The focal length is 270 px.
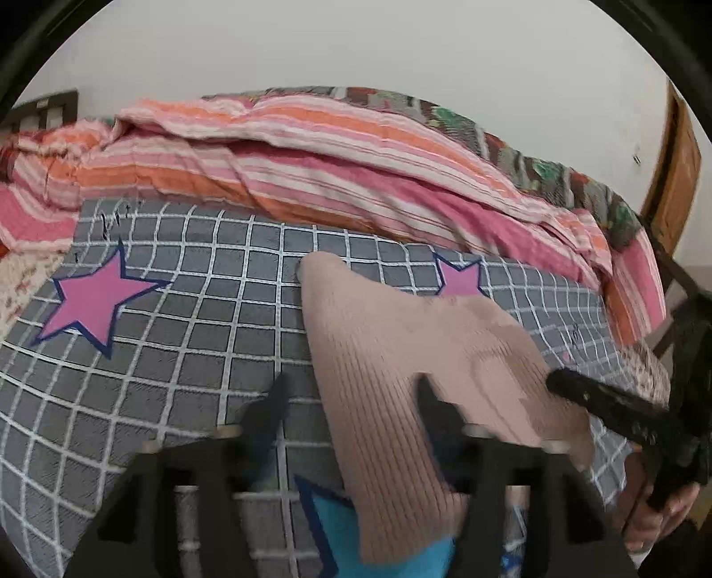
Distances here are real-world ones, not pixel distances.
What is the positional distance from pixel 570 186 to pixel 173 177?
807 mm

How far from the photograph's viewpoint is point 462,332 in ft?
0.77

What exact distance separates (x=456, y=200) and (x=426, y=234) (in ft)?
0.24

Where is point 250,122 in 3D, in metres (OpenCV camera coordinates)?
(-0.134, -0.248, 0.282)

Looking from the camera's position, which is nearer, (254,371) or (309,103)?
(254,371)

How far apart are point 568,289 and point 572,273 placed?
54mm

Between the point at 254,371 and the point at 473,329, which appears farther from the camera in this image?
the point at 473,329

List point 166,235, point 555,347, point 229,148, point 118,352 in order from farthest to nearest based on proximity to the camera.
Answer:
point 555,347 → point 229,148 → point 166,235 → point 118,352

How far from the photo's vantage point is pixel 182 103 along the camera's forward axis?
287 mm

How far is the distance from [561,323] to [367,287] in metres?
0.37

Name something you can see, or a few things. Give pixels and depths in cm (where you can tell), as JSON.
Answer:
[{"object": "grey checked sheet", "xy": [178, 338], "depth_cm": 20.6}, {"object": "blue star", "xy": [430, 557]}]

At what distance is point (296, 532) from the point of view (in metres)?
0.12

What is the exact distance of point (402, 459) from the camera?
0.12 metres

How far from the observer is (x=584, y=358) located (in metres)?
0.34

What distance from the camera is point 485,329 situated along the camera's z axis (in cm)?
24.2

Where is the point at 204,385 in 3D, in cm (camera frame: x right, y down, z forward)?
(-11.1, 5.7, 18.1)

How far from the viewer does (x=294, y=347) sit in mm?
240

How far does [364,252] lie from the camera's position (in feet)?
1.15
